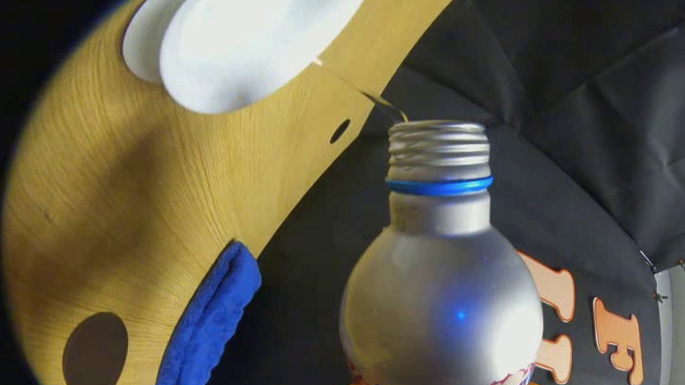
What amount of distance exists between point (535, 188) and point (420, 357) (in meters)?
0.815

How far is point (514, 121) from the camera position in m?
0.768

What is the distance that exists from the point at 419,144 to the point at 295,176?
1.286 ft

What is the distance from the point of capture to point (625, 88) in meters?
0.494

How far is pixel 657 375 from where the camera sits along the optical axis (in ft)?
1.320

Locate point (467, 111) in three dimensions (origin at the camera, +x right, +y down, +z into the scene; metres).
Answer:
(0.327, -0.270, 0.768)

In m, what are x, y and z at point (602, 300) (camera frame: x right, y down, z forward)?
(0.700, 0.316, 0.544)

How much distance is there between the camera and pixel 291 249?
0.499m

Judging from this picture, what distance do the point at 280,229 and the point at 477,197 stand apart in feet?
1.557

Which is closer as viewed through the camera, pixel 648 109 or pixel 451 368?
pixel 451 368

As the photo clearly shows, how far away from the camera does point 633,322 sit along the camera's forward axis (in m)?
0.524

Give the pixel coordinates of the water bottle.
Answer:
[442, 326]

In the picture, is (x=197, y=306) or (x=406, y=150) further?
(x=197, y=306)

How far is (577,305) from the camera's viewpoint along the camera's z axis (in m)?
0.509

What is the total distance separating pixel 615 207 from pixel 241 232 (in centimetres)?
113.5

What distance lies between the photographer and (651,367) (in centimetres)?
42.0

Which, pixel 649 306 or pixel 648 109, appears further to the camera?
pixel 649 306

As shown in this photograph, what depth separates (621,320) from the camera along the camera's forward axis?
1.695 feet
